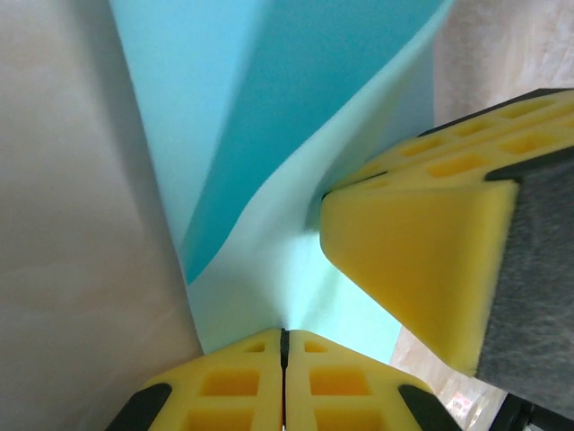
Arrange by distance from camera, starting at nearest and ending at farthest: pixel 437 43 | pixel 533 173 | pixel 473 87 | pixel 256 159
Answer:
pixel 533 173, pixel 256 159, pixel 437 43, pixel 473 87

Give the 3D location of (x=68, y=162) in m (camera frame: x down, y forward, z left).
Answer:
(-0.008, 0.053, 0.032)

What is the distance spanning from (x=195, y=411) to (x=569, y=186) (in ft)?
0.214

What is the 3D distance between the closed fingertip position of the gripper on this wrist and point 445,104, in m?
0.098

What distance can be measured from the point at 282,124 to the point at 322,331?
63 millimetres

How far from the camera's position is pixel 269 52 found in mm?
69

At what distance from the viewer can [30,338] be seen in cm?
5.5

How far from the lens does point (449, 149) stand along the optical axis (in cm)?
7.7

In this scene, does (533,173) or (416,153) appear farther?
(416,153)

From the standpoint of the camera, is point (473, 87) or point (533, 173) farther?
point (473, 87)

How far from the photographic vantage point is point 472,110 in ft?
0.456

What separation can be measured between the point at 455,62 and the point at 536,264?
95mm

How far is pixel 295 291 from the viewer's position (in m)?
0.092

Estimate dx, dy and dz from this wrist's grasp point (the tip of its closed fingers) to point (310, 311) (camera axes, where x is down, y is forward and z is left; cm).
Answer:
(-0.8, 0.5, -0.8)

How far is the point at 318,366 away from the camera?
0.071 m

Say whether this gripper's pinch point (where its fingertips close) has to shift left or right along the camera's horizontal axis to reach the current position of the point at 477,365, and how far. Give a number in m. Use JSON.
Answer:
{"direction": "right", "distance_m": 0.033}

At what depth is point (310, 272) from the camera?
94mm

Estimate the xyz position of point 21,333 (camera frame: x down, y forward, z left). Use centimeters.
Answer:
(1.8, 5.4, 4.0)

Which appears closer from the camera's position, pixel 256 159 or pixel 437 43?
pixel 256 159

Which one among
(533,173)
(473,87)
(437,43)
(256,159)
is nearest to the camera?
(533,173)

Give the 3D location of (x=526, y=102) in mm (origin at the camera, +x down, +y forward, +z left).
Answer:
(-29, 87, -62)

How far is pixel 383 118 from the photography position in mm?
101

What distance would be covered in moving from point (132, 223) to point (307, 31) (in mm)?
53

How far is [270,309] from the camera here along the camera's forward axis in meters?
0.088

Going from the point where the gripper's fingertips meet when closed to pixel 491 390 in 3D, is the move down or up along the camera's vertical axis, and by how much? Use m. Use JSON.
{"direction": "down", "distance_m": 0.105}
